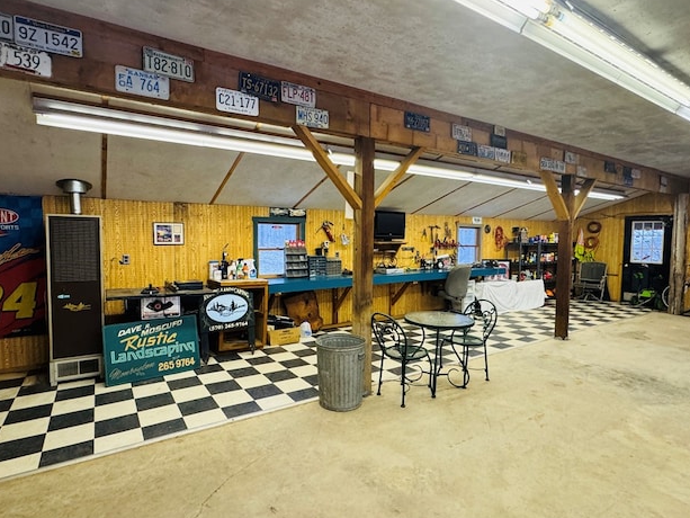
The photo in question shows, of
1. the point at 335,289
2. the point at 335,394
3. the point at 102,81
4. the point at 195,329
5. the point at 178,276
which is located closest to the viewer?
the point at 102,81

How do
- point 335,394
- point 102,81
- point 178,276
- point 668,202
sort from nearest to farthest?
point 102,81 < point 335,394 < point 178,276 < point 668,202

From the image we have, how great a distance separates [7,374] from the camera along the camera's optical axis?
161 inches

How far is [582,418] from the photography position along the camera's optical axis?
321 centimetres

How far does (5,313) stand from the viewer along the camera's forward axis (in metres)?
4.14

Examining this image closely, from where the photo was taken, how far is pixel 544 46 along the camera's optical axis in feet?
8.11

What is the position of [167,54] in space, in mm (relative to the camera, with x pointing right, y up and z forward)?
(-1144, 1315, 2427)

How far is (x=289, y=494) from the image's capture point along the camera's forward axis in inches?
87.9

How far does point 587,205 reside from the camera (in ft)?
30.0

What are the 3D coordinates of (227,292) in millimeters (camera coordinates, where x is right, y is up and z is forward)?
(-1421, -403, 4572)

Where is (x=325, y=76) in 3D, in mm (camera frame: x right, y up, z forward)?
(-150, 1447, 2976)

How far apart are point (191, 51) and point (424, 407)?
132 inches

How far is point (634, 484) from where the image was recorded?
7.71ft

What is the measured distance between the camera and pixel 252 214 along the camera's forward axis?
564 cm

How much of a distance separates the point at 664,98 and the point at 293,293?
4905 mm

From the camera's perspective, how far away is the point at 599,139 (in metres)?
4.74

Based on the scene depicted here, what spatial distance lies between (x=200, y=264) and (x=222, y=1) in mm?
3786

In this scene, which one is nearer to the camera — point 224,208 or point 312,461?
point 312,461

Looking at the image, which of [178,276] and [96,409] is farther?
[178,276]

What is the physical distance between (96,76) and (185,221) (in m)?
3.03

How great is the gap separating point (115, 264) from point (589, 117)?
5.69m

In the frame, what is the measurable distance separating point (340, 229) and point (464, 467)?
4.55 m

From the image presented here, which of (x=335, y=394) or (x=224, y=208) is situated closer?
(x=335, y=394)
